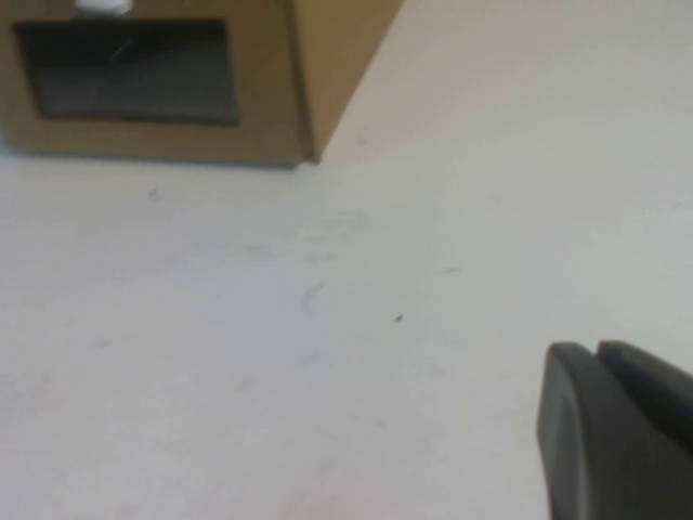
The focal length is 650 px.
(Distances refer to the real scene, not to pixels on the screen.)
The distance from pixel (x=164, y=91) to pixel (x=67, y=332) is 20.0 cm.
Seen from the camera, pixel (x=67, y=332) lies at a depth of 41.9 cm.
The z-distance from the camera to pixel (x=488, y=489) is 30.3 cm.
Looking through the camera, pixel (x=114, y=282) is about 44.7 cm away.
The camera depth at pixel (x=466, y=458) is 31.6 cm.
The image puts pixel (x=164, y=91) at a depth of 50.3 cm.
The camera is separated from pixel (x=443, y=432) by 32.8 cm.
